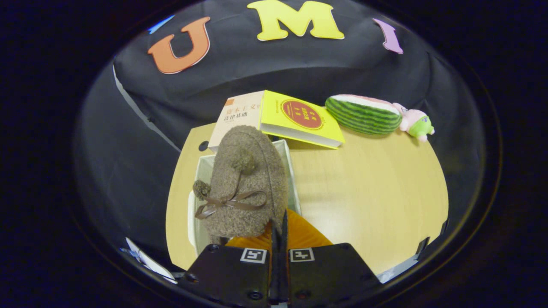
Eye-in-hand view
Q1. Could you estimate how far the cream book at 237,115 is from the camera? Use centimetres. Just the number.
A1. 41.3

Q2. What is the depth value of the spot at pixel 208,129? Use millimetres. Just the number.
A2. 605

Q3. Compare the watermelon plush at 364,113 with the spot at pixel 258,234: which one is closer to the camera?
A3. spot at pixel 258,234

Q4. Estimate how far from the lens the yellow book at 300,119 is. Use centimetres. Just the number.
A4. 36.1

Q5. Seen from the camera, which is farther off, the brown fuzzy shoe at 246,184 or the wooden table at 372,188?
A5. wooden table

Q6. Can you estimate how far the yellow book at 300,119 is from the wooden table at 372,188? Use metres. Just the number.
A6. 0.310

